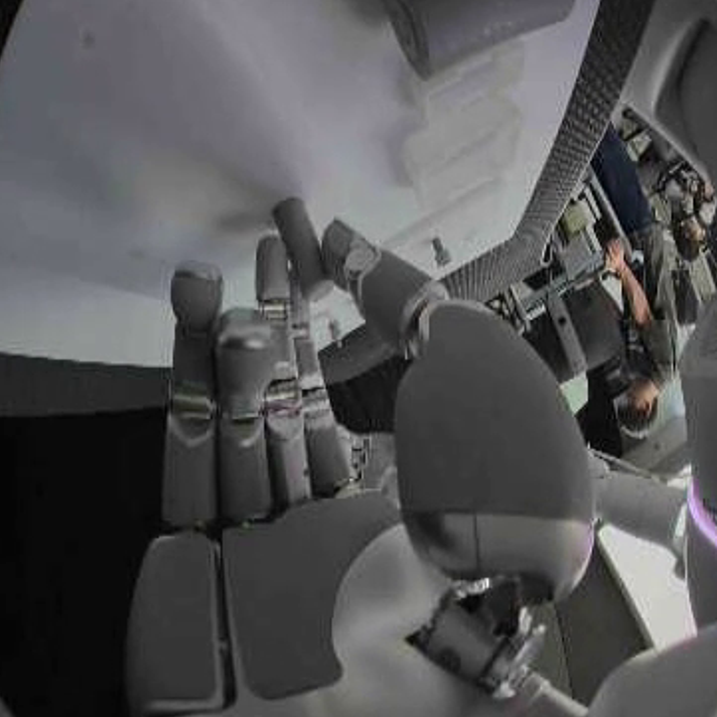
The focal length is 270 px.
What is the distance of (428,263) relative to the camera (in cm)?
25.9

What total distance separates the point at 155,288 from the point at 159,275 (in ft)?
0.041

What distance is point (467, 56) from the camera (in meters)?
0.057

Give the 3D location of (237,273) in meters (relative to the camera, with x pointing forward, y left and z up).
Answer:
(0.146, 0.073, 0.040)

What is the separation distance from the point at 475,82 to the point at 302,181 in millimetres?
92

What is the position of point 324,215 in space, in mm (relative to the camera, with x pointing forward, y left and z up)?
(145, 20, 66)

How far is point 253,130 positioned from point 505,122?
13.0cm

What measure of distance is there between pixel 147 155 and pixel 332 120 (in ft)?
0.241

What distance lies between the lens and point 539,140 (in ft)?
0.479

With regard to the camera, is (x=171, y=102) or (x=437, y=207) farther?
(x=437, y=207)

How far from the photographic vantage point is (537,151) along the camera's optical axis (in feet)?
0.522

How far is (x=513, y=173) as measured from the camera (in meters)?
0.177

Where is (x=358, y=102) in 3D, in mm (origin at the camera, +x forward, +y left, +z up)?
(91, 0, 86)

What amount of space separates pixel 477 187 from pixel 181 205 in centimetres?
19.5

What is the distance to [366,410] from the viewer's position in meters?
1.810

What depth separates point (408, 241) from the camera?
0.670ft

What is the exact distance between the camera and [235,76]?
5.9 centimetres

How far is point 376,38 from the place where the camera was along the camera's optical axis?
0.068 m

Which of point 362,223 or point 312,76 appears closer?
point 312,76

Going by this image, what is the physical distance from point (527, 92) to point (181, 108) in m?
0.174

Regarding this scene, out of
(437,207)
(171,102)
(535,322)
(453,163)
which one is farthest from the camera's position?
(535,322)

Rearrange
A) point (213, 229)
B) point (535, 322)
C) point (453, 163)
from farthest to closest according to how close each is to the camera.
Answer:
point (535, 322), point (453, 163), point (213, 229)
